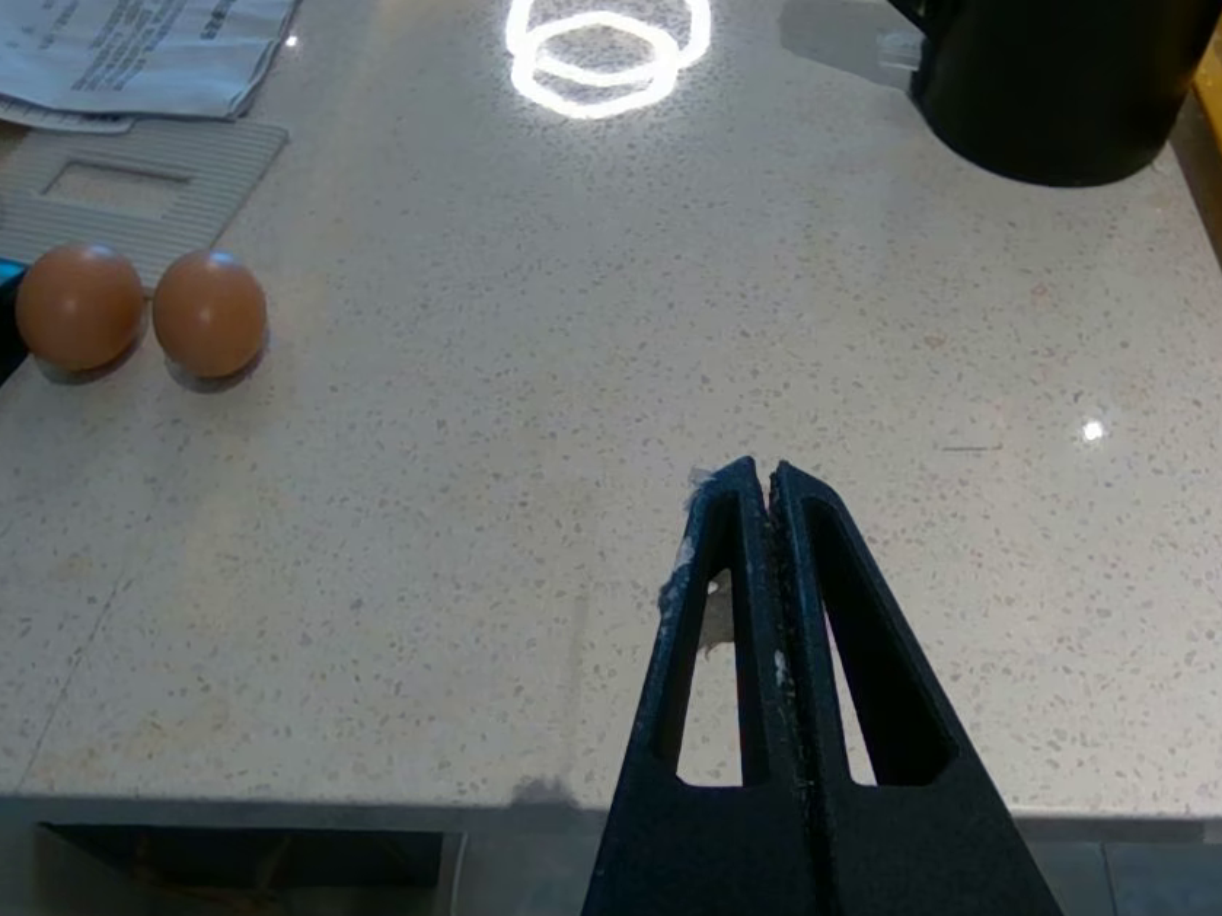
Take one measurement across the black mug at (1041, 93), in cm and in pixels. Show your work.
Real size ~ 13.5 cm
Opposite edges: (911, 93), (1184, 93)
Size in the image = 1184 - 911 = 273 px
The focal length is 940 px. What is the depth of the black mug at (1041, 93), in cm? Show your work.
Distance = focal length * real size / size in the image = 940 * 13.5 / 273 = 46.5 cm
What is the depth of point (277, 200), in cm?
47.6
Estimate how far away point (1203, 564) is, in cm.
36.5
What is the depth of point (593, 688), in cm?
33.7
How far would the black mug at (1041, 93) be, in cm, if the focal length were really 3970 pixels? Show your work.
Distance = focal length * real size / size in the image = 3970 * 13.5 / 273 = 196.3 cm
